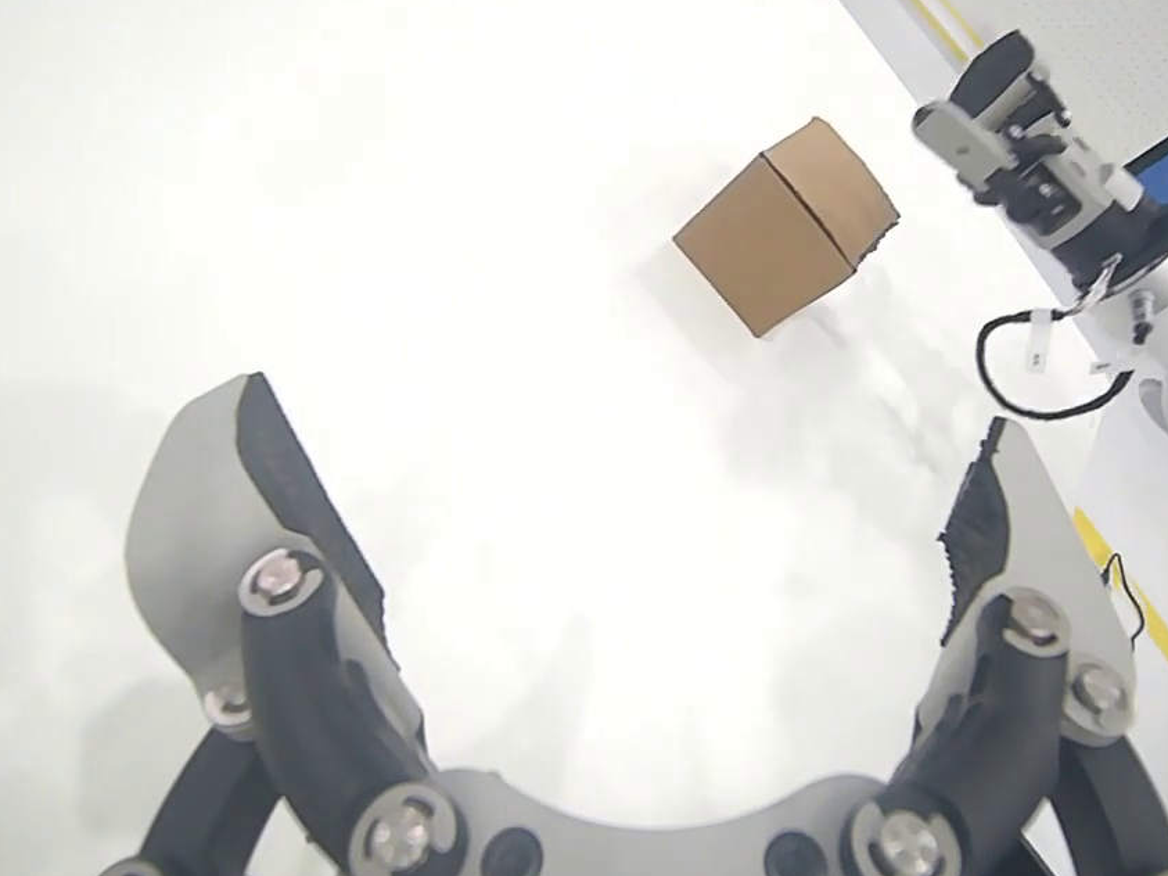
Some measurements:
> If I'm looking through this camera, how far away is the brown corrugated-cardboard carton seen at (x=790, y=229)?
0.364 m.
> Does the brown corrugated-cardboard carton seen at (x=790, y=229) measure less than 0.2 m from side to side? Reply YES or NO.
YES.
